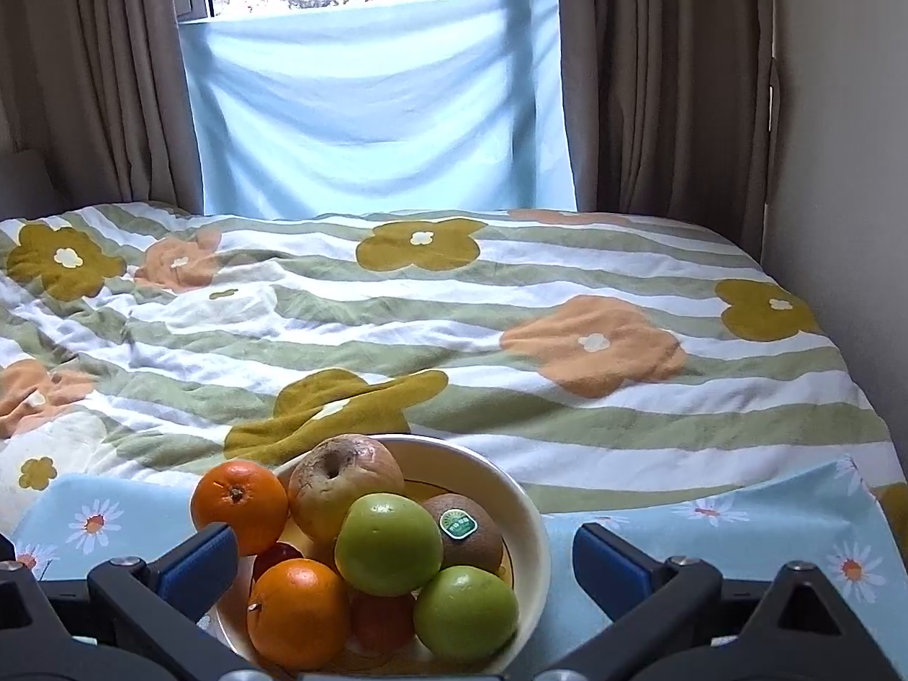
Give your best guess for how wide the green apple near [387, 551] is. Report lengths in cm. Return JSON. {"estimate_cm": 5.3}
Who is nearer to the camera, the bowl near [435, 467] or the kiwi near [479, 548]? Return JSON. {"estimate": "kiwi"}
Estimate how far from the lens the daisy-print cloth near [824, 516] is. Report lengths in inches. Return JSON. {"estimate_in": 12.1}
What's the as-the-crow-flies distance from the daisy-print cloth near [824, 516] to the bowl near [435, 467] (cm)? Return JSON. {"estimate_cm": 30.7}
